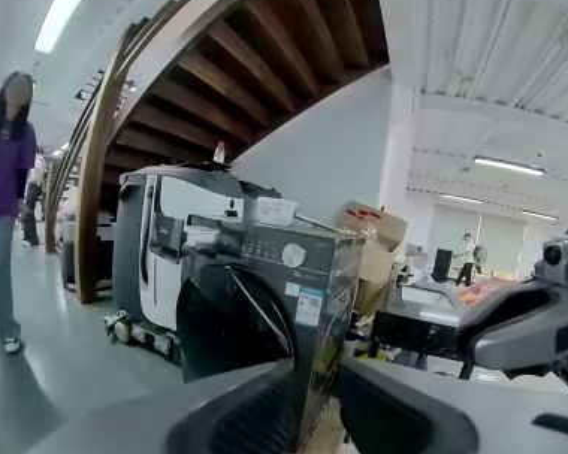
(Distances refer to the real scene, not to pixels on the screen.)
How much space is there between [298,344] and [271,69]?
2.005 m

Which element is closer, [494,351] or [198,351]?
[494,351]

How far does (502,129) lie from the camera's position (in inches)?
78.87

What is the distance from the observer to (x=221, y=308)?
2.218 feet

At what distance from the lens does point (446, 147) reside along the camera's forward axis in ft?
10.232

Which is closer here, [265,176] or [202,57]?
[202,57]

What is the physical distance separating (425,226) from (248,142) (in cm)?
484.7

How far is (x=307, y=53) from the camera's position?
161.7 centimetres

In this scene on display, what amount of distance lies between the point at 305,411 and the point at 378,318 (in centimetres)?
47.7

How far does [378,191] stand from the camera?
6.268ft

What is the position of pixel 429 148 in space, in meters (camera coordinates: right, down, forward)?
(2.518, -1.430, 3.389)

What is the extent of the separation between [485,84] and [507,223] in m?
3.898

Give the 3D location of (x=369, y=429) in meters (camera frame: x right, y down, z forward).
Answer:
(0.036, 0.089, 0.073)

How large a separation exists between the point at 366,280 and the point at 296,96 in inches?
74.51

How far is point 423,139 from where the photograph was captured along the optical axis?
3158 mm

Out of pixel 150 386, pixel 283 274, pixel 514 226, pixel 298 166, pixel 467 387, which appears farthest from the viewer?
pixel 514 226

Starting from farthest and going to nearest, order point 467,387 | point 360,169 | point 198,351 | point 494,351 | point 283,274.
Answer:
point 360,169, point 198,351, point 283,274, point 494,351, point 467,387

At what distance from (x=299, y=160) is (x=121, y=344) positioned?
2.074 meters

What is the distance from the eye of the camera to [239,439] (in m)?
0.066

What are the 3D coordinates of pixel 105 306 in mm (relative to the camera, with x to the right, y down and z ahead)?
(-1455, 613, 1531)

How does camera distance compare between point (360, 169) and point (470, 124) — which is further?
point (470, 124)

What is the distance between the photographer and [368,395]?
77mm

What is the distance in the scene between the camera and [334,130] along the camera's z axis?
2.052 metres
